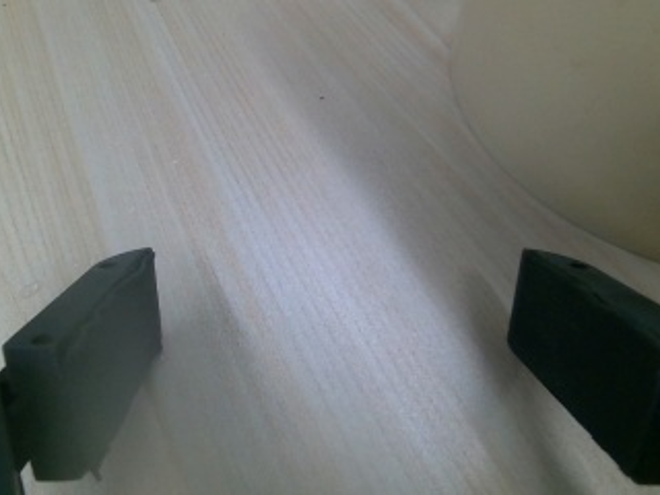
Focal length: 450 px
<question>Which object lies further away from the lens, the spot at (489,95) or the spot at (258,423)?</question>
<answer>spot at (489,95)</answer>
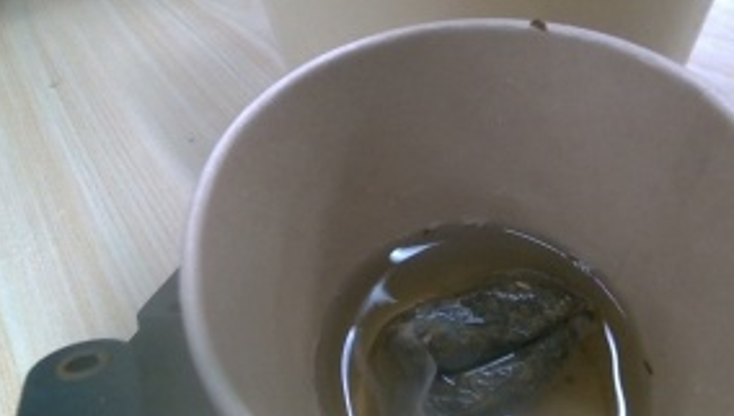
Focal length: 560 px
<question>Which object lies further away from the lens, the spot at (430,6) or the spot at (127,295)?</question>
<answer>spot at (127,295)</answer>
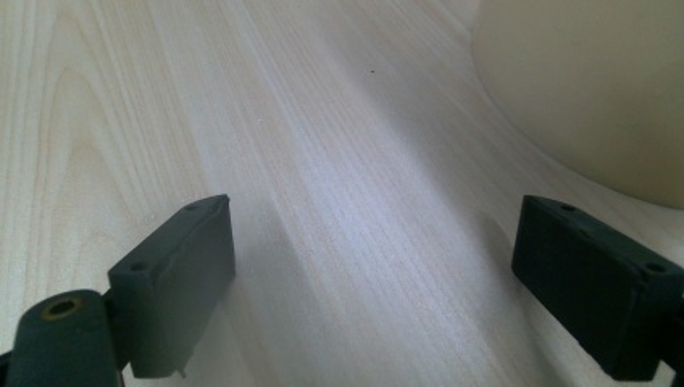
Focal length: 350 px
<question>Which object lies further away from the lens, the spot at (546,320) or the spot at (42,91)?</question>
<answer>spot at (42,91)</answer>
